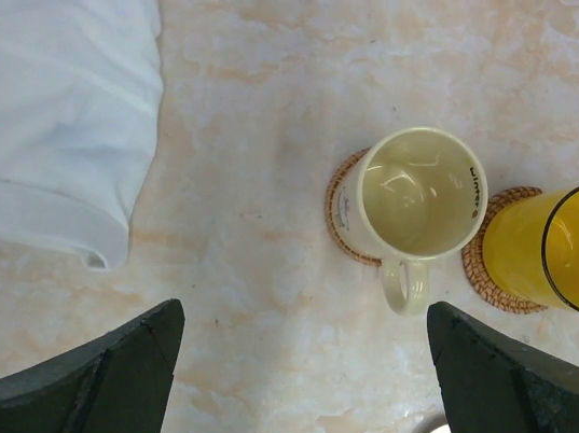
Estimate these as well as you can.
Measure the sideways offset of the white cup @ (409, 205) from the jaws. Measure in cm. right by 8.5 centimetres
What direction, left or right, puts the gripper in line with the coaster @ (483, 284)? right
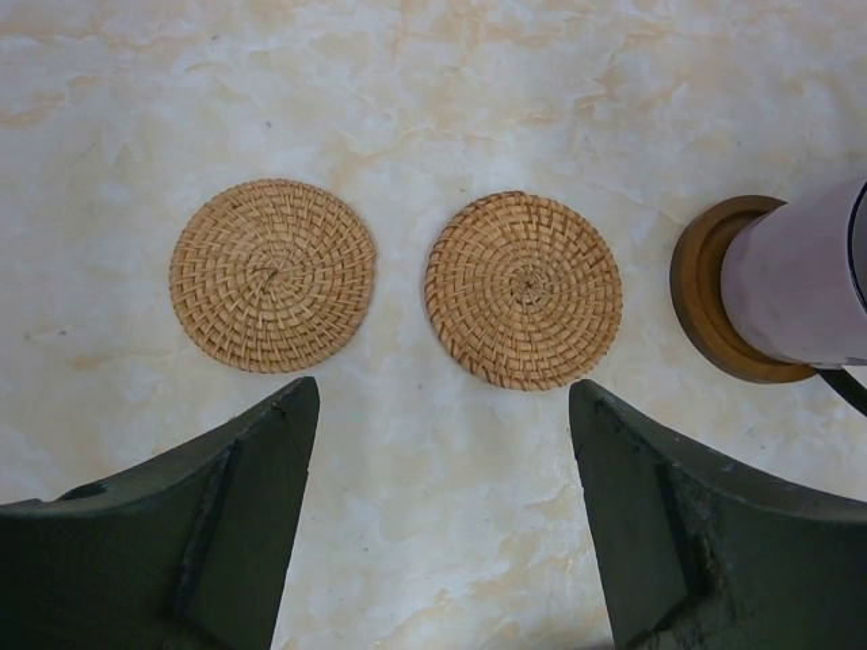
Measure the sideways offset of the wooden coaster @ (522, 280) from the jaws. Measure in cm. right by 4.1 centimetres
